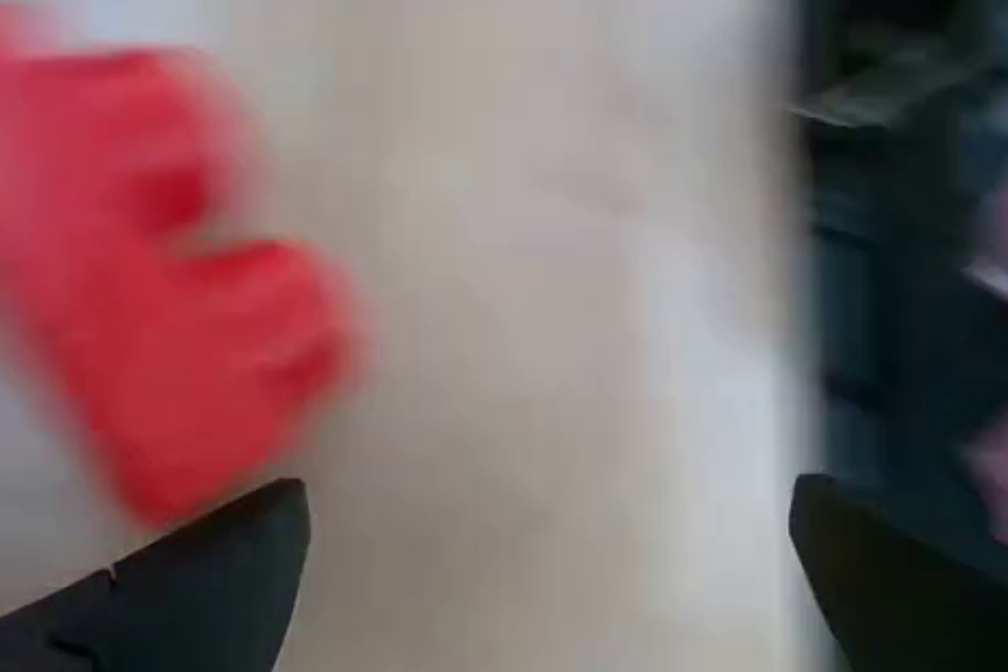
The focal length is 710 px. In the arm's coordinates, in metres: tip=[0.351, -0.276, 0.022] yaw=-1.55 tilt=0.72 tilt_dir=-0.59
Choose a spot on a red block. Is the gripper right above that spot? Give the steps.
Red block: at (135, 325)
Going straight down, the gripper lands at: (460, 506)
Error right in the picture ≈ -0.060 m
Error up in the picture ≈ 0.021 m
Picture right, in the arm's axes = (cos(yaw), sin(yaw)) = (cos(-1.55), sin(-1.55)) = (0.021, -1.000)
Picture up, in the arm's axes = (-sin(yaw), cos(yaw)) = (1.000, 0.021)
Move = error right × picture right + error up × picture up = -0.060 × (0.021, -1.000) + 0.021 × (1.000, 0.021) = (0.020, 0.060) m
Goal = tip + move = (0.351, -0.276) + (0.020, 0.060) = (0.371, -0.216) m
Distance to move = √(0.020² + 0.060²) = 0.063 m
Lined up (within 0.02 m)? 0.063 ≥ 0.02, so no
